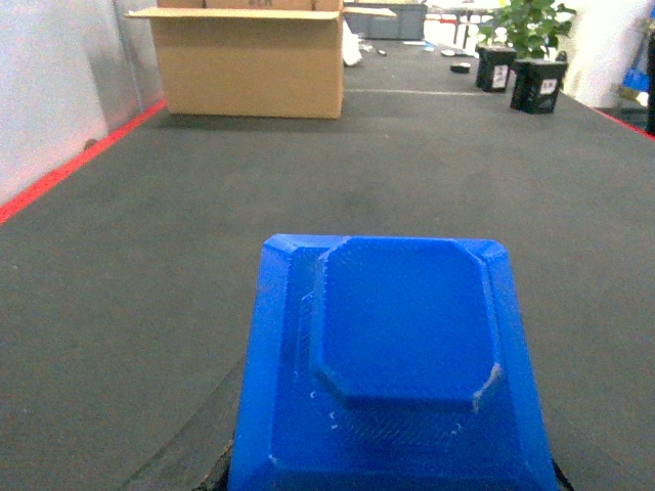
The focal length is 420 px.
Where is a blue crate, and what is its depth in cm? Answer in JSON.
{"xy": [387, 378], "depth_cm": 6.0}
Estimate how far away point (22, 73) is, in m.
0.72
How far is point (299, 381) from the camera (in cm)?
6.3
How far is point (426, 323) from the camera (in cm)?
6.5
